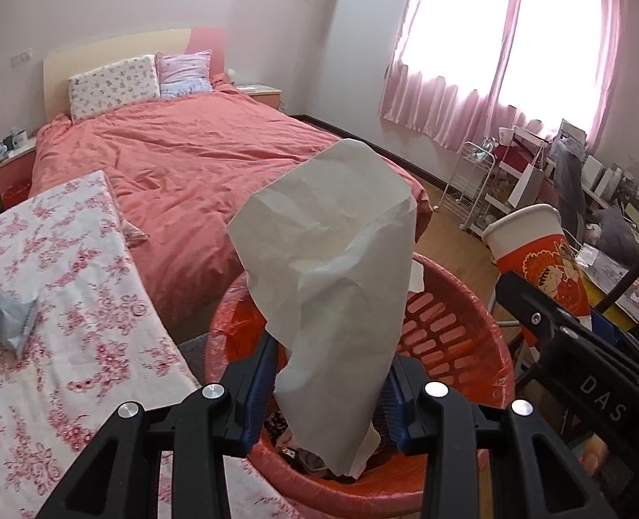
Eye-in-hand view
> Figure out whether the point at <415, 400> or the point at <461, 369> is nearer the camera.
The point at <415, 400>
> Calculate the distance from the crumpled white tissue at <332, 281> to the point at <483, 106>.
2292 millimeters
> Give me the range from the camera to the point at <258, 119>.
1427 millimeters
